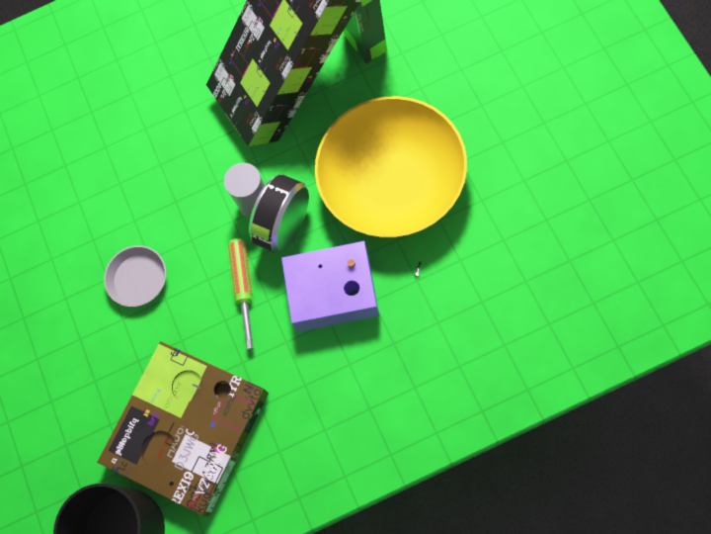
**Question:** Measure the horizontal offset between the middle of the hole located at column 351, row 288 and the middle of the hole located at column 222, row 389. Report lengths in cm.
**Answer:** approximately 17.8 cm

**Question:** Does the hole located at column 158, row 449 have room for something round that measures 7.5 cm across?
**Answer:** no

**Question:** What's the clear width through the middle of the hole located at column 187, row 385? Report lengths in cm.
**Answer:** approximately 3.5 cm

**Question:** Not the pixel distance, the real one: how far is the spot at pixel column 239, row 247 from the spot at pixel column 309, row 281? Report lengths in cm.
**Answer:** approximately 10.2 cm

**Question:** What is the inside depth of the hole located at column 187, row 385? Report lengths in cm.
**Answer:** approximately 0.4 cm

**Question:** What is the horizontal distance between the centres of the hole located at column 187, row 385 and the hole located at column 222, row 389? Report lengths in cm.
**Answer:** approximately 4.0 cm

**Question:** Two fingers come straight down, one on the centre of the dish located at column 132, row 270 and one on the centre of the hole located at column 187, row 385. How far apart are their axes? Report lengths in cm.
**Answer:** approximately 15.1 cm

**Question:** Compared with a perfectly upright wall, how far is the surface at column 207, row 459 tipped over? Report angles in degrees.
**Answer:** approximately 90 degrees

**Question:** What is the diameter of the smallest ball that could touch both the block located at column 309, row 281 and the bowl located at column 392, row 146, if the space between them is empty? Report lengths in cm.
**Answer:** approximately 0.8 cm

